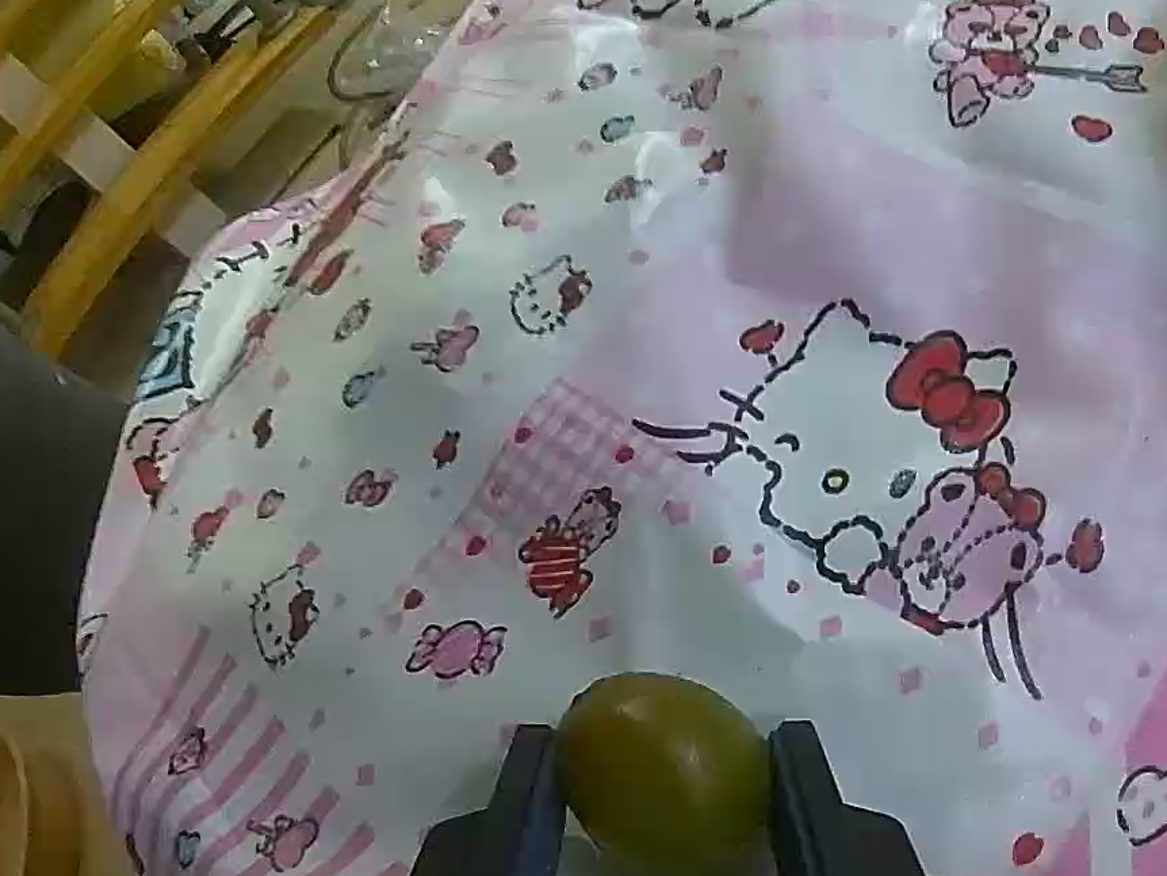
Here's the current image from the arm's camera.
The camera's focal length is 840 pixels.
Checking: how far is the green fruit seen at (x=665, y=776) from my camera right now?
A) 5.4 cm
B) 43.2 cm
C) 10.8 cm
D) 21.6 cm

C) 10.8 cm

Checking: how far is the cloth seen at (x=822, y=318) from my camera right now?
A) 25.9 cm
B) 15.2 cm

B) 15.2 cm

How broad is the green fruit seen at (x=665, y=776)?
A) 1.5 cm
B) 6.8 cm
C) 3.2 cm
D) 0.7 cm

C) 3.2 cm

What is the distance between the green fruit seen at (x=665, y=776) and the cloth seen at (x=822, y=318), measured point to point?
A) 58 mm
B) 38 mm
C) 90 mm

C) 90 mm

